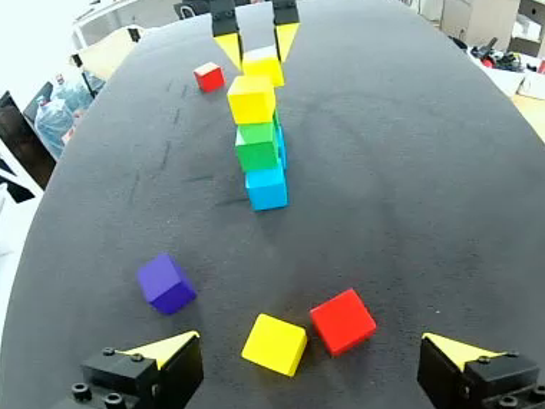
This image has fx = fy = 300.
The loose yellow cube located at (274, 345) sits 17.2 centimetres from the camera.
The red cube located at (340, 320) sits 17.8 centimetres from the camera.
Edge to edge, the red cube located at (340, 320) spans 3.4 centimetres.
